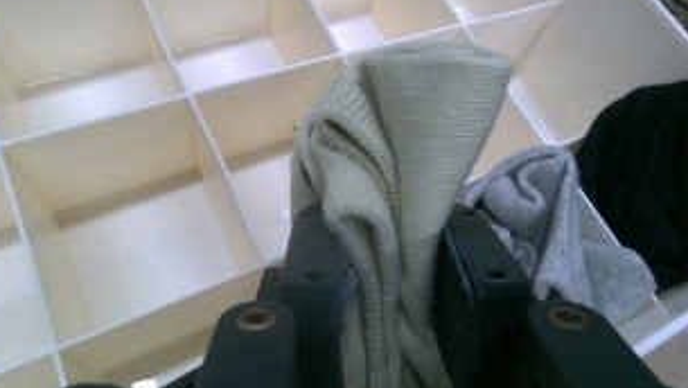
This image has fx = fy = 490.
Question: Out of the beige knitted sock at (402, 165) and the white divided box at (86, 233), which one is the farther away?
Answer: The white divided box is further away.

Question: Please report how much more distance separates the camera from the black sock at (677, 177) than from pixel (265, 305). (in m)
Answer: Approximately 0.094 metres.

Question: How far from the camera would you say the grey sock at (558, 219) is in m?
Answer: I'd estimate 0.145 metres.

